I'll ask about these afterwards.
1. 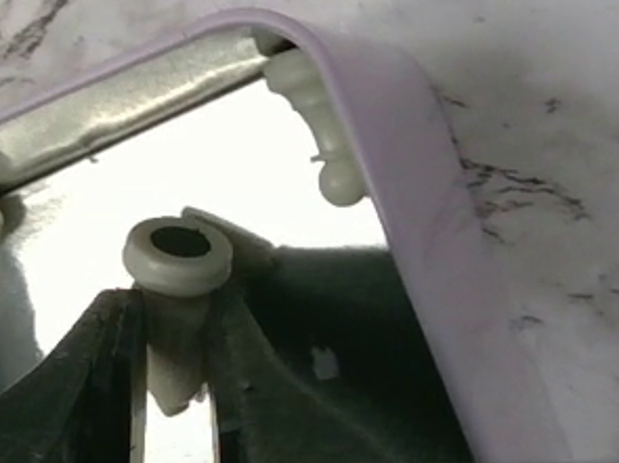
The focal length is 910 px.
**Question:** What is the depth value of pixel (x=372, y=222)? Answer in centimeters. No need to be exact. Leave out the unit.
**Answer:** 15

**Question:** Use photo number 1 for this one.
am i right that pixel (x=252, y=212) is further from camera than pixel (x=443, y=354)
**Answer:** yes

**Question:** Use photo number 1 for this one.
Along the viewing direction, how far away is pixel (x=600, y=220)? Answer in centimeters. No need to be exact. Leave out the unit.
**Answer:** 14

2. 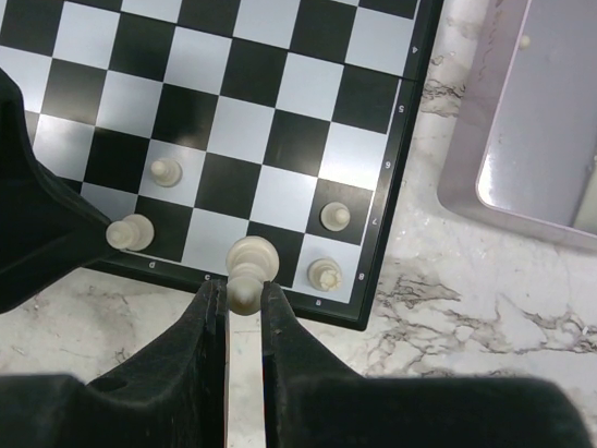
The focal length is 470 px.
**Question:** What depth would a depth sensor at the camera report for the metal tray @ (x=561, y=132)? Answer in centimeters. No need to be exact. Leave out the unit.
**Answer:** 29

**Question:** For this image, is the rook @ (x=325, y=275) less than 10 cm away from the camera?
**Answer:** no

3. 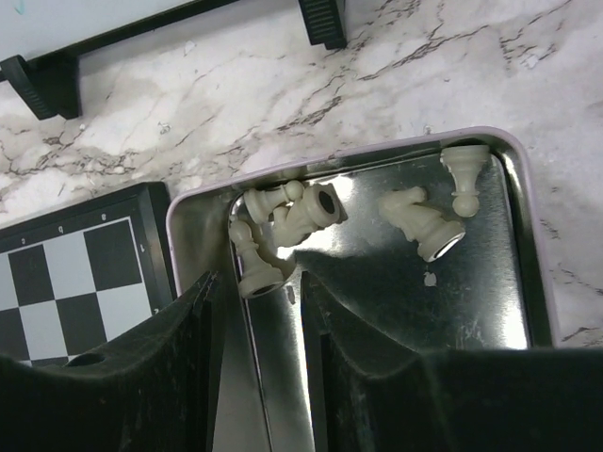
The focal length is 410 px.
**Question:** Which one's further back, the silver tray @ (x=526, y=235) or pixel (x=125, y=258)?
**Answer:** pixel (x=125, y=258)

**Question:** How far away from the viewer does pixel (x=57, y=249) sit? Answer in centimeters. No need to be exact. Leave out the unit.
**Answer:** 21

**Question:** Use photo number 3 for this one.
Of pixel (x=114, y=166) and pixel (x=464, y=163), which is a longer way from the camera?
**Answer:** pixel (x=114, y=166)

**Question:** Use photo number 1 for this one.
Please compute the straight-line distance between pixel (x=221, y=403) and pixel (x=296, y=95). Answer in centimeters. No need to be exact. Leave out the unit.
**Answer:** 5

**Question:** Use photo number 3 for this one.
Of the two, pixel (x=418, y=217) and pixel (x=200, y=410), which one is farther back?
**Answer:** pixel (x=418, y=217)

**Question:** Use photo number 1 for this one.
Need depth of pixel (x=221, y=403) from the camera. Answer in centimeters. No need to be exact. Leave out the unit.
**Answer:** 10

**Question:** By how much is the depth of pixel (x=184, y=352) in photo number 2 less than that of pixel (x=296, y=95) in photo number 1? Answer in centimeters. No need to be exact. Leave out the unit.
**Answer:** 4

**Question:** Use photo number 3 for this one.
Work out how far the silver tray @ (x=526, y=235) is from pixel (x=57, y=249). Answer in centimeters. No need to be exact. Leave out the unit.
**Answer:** 22

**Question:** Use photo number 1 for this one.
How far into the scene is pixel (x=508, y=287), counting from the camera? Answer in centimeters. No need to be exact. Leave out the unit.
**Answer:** 14

